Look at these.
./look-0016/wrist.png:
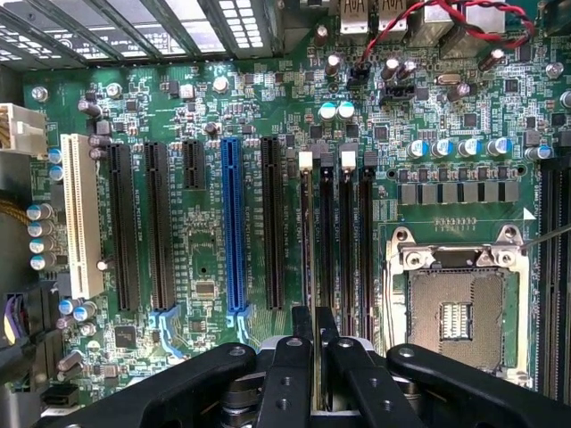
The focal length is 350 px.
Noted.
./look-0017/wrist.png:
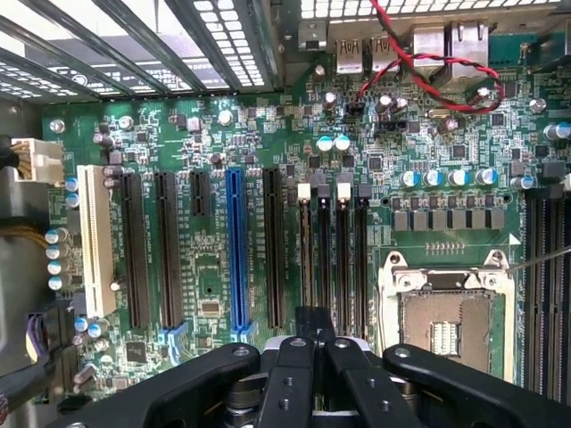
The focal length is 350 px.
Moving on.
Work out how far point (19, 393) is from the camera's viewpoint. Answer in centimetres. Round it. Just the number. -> 15
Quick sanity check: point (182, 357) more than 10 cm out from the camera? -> yes
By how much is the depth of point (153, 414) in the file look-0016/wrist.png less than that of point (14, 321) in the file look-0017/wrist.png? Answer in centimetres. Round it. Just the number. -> 12
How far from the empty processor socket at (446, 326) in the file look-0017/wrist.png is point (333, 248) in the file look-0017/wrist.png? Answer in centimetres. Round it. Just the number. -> 8
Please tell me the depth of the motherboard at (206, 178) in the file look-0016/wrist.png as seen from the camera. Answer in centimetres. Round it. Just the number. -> 19
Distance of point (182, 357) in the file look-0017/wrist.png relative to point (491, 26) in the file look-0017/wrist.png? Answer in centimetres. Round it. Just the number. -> 24
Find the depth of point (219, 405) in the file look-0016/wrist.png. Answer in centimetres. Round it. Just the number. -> 10
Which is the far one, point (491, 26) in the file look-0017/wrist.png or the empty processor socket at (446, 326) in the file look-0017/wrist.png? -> empty processor socket at (446, 326) in the file look-0017/wrist.png
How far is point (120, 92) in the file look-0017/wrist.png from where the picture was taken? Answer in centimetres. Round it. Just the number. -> 19
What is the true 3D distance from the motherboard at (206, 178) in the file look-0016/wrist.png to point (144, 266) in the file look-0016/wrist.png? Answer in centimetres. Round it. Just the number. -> 6
